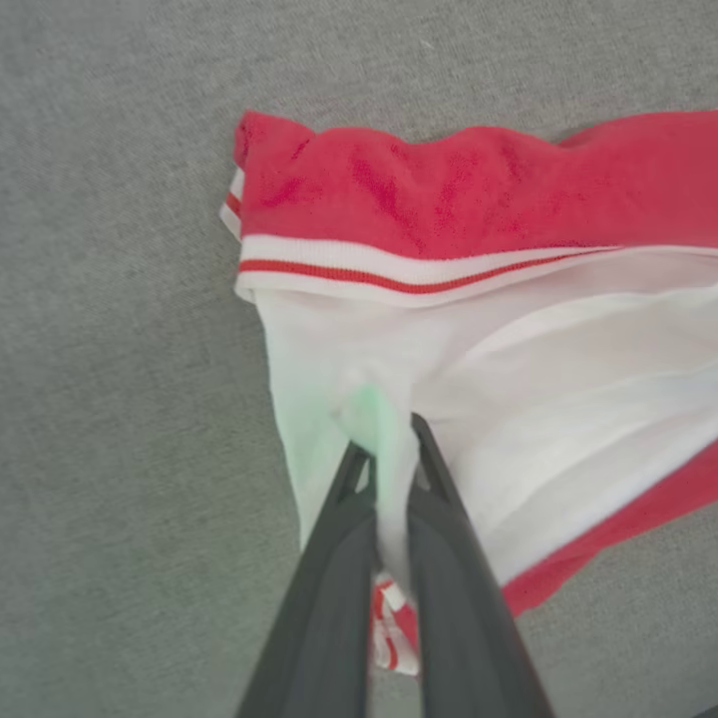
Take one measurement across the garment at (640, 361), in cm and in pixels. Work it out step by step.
Physical size ≈ 14.7 cm
Opposite edges: (629, 118), (648, 527)
Apparent size = √((648 - 629)² + (527 - 118)²) = 409 px
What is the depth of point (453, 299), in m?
0.149
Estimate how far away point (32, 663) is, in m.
0.158
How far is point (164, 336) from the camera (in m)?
0.158
